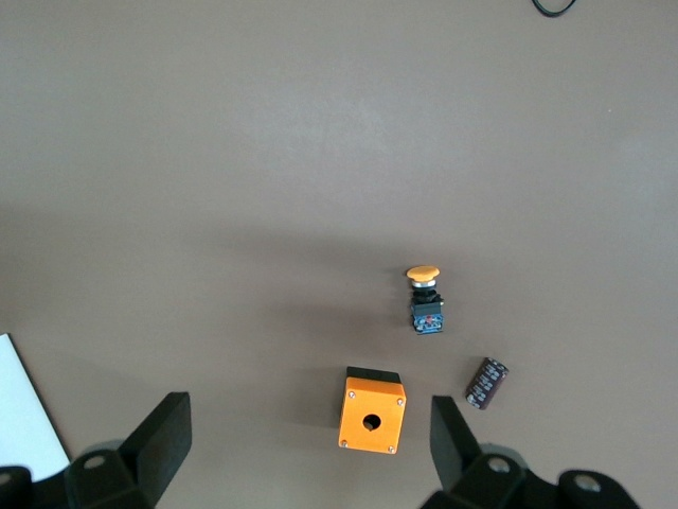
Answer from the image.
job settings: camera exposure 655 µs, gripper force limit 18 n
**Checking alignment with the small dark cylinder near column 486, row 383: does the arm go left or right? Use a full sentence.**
To bring the tool in line with the small dark cylinder near column 486, row 383, nudge it right.

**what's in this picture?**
a robot gripper's two black fingers are over a plain grey surface with an orange box with a hole in it, a push button with a yellow-orange top, a small dark cylinder with white printing, and part of a white object at the left edge.

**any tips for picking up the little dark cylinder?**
grip it gently across its sides so it doesn't roll away.

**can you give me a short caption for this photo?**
gripper above scattered electrical parts

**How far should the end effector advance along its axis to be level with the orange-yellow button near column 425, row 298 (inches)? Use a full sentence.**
The approach-axis offset between the TCP and the orange-yellow button near column 425, row 298 is 13.2 inches.

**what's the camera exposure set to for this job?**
655 µs

